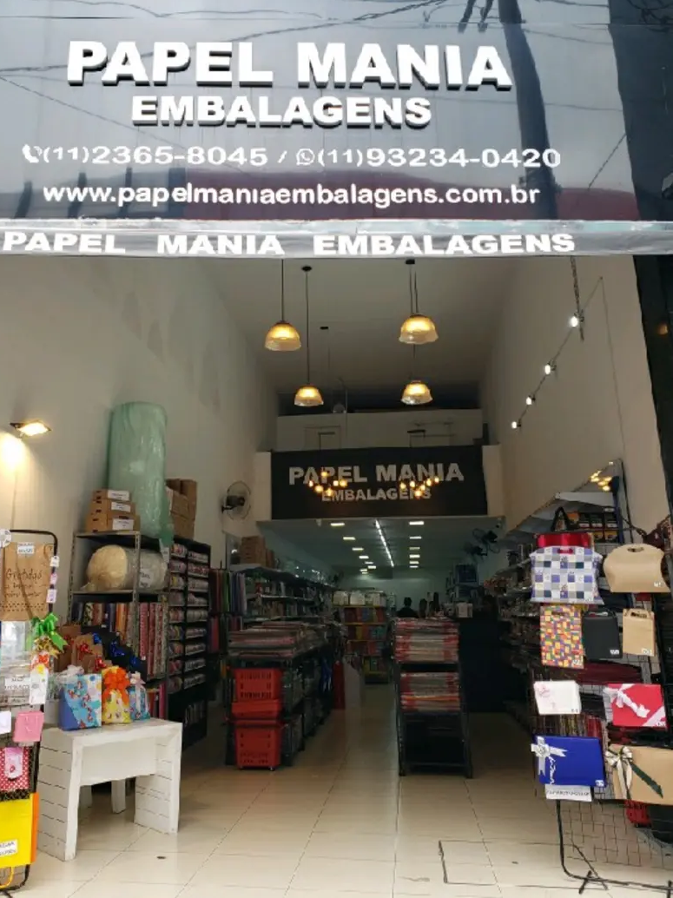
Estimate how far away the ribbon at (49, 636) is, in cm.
475.2
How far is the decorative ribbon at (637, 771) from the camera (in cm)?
362.1
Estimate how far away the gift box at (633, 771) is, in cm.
362.1
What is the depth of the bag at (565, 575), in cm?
396.9
